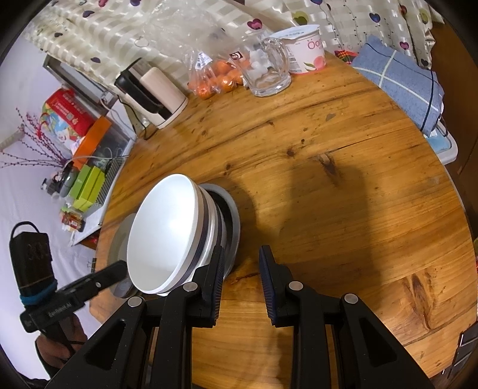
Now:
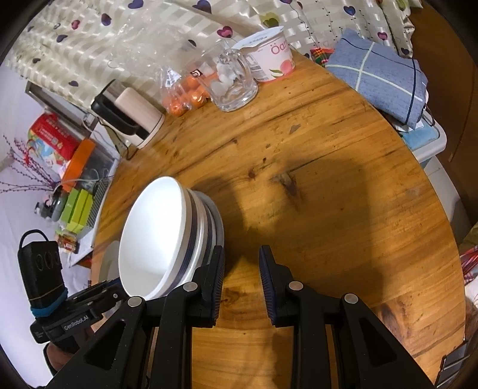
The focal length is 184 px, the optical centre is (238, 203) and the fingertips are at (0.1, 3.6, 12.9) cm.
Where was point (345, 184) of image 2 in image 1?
[378, 167]
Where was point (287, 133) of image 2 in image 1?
[323, 120]
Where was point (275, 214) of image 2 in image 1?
[316, 189]
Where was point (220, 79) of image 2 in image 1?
[252, 66]
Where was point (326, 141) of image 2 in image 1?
[360, 131]
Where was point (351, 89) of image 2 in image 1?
[379, 90]
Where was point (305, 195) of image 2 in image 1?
[343, 174]
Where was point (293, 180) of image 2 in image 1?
[331, 161]
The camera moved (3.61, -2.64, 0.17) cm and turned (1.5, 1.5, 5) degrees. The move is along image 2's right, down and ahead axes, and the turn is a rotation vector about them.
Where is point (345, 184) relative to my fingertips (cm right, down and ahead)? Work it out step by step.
Match in image 1: (378, 167)
Lens distortion: too large to triangulate
Depth ~ 14.4 cm
Right of the camera ~ 9.6 cm
Down from the camera ~ -1.7 cm
Offset = (right, down, depth) - fingertips = (9.6, -1.7, 14.4) - (0.1, 3.6, 12.9) = (9.5, -5.3, 1.5) cm
Is that point where the fingertips would close? no
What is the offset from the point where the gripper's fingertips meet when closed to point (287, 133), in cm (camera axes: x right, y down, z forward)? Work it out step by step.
Match in image 1: (323, 120)
Lens distortion: too large to triangulate
Depth ~ 20.7 cm
Right of the camera ~ 5.9 cm
Down from the camera ~ -8.4 cm
Offset = (right, down, depth) - fingertips = (5.9, -8.4, 20.7) - (0.1, 3.6, 12.9) = (5.8, -12.0, 7.8) cm
Is that point where the fingertips would close? no
